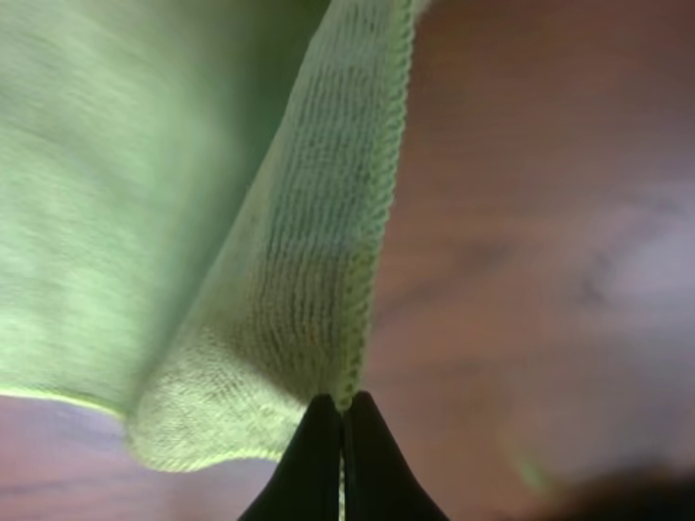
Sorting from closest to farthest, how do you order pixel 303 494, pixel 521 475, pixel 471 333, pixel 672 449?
pixel 303 494
pixel 471 333
pixel 521 475
pixel 672 449

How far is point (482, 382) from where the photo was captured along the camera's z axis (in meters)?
0.235

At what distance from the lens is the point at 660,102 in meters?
0.199

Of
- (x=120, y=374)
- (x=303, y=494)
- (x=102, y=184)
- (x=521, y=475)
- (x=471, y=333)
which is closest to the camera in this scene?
(x=303, y=494)

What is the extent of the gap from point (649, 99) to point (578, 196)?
0.047m

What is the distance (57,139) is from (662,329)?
29.2 cm

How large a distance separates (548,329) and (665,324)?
0.075 meters

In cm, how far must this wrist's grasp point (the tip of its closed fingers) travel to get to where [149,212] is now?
10.5

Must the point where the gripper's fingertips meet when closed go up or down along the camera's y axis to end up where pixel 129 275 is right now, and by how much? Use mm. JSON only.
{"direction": "up", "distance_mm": 29}

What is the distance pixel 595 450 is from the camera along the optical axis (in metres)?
0.282

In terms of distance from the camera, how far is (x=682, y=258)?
23.8 centimetres

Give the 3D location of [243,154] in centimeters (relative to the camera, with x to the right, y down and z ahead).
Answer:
(-3.6, -3.7, 16.1)

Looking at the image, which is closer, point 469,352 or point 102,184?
point 102,184

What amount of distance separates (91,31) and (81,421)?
0.473ft

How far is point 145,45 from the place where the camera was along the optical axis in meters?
0.140

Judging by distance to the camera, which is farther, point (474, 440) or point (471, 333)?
point (474, 440)

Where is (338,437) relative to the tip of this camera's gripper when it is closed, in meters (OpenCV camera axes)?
(0.001, -0.004, -0.015)

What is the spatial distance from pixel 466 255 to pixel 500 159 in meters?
0.042

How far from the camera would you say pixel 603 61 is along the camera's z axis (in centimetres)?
18.4

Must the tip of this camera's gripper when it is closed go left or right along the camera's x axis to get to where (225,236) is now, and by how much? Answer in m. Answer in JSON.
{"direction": "left", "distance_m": 0.042}

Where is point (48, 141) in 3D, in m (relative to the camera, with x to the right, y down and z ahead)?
(-0.093, -0.037, 0.142)

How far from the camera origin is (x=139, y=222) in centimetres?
15.9

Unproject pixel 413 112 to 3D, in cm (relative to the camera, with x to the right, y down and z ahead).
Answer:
(2.4, -5.4, 17.2)

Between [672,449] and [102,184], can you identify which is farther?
[672,449]

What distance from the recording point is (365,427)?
0.251ft

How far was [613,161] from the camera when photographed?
204mm

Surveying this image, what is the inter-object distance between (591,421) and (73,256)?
10.80 inches
